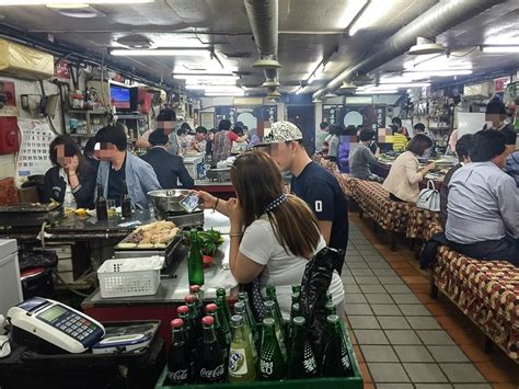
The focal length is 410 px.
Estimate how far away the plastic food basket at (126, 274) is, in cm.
211.3
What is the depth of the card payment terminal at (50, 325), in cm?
149.6
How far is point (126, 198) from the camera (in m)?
3.621
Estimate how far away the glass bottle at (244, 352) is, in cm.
142.8
